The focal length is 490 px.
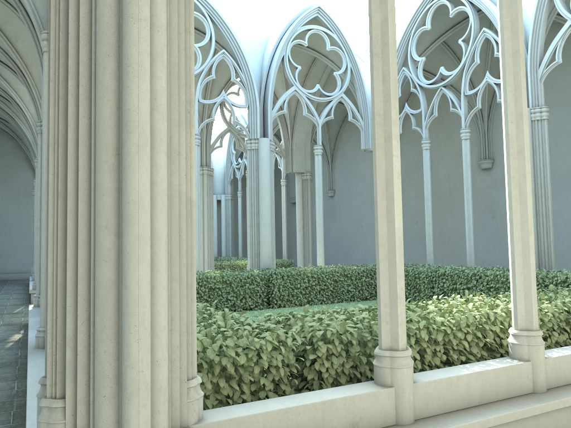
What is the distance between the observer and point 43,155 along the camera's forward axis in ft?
19.0

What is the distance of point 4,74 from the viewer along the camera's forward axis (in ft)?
54.5

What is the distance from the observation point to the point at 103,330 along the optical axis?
220 cm

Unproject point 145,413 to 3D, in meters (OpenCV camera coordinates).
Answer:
(-0.61, 0.87, 2.17)

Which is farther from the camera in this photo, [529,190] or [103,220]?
[529,190]

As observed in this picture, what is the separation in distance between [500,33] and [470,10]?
835 cm

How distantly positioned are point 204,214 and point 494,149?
9.45 m

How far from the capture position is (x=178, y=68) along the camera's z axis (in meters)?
2.56

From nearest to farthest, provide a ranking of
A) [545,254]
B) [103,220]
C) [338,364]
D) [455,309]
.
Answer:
[103,220] < [338,364] < [455,309] < [545,254]

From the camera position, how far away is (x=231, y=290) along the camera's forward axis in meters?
10.6

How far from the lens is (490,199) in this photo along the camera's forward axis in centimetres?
1575

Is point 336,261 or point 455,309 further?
point 336,261

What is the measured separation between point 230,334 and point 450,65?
14.9 meters

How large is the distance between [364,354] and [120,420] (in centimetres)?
192

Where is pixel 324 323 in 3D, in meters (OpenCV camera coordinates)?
(0.27, 0.77, 3.49)

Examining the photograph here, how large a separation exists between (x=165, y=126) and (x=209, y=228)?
13917 millimetres

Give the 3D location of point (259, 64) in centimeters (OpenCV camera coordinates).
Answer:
(-67, -385, 1277)

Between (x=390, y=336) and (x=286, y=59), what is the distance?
34.7ft

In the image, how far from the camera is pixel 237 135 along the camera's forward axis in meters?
17.0

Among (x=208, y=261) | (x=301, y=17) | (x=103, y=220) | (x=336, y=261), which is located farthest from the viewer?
(x=336, y=261)

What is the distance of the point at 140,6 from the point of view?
2.27 meters

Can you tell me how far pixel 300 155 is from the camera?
17.8m

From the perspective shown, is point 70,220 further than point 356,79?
No
